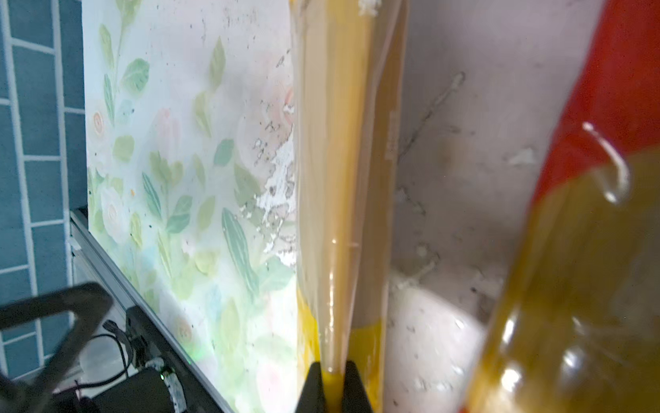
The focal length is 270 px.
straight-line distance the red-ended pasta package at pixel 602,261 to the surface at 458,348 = 2.4 inches.
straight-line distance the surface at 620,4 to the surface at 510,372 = 4.9 inches.
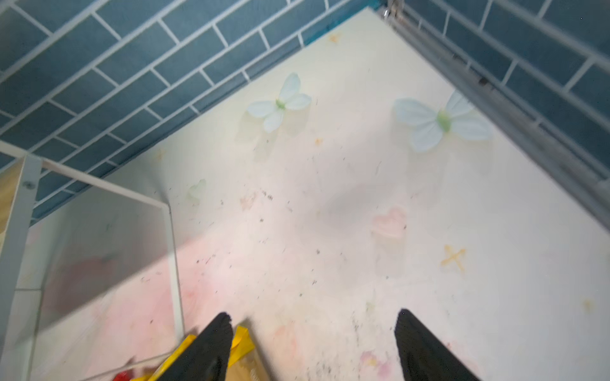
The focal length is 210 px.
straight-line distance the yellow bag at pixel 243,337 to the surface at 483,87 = 16.0 inches.
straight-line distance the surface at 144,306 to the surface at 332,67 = 17.7 inches.
